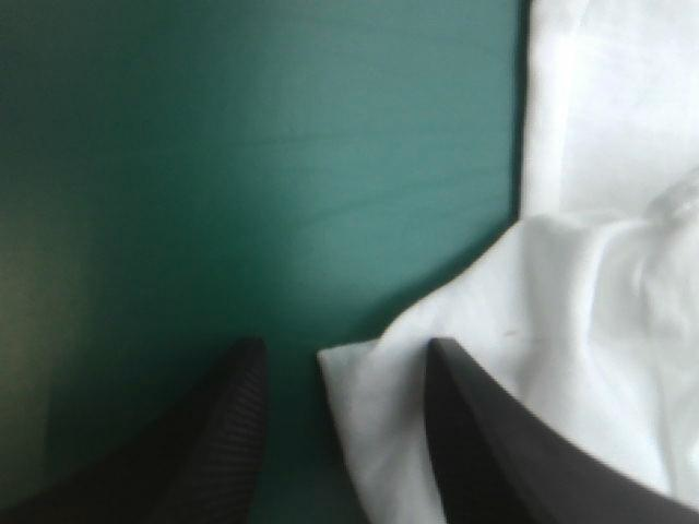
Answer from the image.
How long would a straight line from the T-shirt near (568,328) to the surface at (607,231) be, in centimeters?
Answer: I'd say 2.6 centimeters.
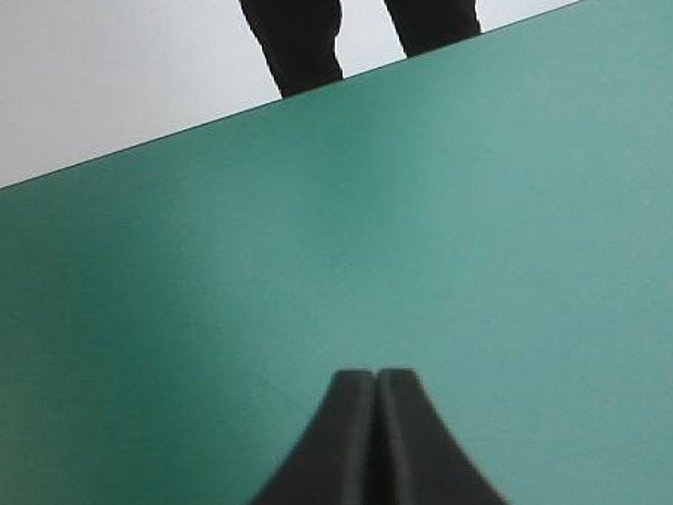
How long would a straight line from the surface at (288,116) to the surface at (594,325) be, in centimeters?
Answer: I'd say 31.8 centimeters.
